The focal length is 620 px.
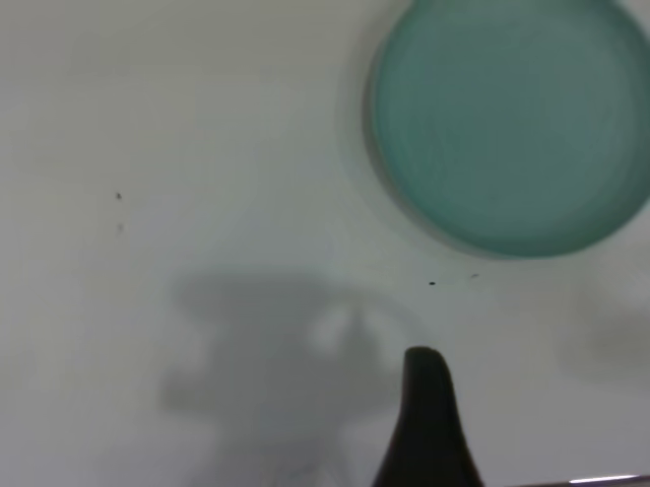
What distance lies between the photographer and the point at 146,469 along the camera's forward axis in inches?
15.56

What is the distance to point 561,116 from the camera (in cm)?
42.8

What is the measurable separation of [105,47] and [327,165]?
0.545 ft

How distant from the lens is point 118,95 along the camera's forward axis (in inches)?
16.25

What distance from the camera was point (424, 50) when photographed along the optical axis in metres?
0.421

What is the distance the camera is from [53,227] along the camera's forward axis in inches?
15.87

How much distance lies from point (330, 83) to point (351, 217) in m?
0.093

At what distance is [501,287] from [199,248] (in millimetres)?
203

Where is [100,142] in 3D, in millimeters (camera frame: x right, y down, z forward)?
(-151, -71, 409)

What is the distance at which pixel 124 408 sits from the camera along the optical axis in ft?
1.303

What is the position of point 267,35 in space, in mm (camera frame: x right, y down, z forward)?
(-43, -146, 423)

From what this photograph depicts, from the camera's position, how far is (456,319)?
16.38 inches

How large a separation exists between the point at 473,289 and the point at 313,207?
0.121 m

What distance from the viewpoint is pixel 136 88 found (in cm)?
41.4

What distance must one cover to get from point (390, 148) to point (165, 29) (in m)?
0.170

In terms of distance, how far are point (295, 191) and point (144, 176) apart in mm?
99

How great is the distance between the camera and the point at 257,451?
1.314 feet

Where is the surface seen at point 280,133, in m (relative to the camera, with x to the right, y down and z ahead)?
(-0.034, -0.079, 0.418)
